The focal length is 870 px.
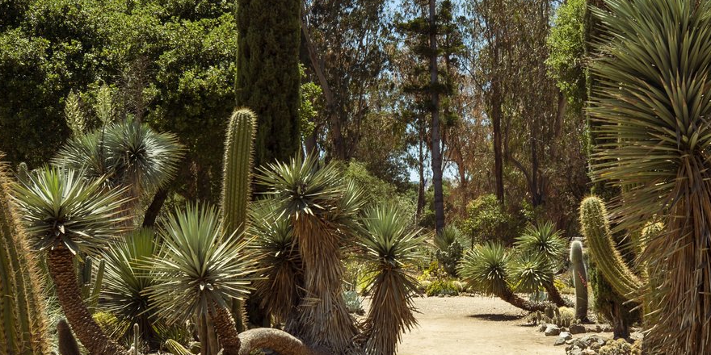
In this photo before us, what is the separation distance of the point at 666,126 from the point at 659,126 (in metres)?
0.07

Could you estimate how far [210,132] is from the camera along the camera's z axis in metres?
19.5

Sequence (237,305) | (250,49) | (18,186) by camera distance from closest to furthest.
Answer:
(18,186) < (237,305) < (250,49)

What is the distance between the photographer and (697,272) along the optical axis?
8.54 meters

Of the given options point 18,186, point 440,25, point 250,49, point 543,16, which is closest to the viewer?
point 18,186

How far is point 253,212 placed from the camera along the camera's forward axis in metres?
12.0

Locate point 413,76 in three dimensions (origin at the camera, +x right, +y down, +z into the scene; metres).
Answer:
(2.45, -4.25, 36.36)

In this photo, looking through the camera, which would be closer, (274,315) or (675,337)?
(675,337)

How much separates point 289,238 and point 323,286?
33.6 inches

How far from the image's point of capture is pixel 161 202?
20193 millimetres

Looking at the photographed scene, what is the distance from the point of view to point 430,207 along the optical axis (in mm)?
41310

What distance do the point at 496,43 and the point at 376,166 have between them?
9.88 metres

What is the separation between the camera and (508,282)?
17.7m

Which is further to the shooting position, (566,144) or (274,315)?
(566,144)

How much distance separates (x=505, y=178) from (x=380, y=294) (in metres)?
29.0

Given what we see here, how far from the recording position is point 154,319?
37.7ft

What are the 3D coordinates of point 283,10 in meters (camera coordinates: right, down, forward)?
(-1.18, -2.85, 14.93)

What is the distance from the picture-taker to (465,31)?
1474 inches

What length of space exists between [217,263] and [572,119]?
2012cm

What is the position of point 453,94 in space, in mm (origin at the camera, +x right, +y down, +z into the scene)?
(3921, -3293, 34358)

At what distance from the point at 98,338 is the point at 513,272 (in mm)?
10326

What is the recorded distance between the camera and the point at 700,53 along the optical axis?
8.45 meters
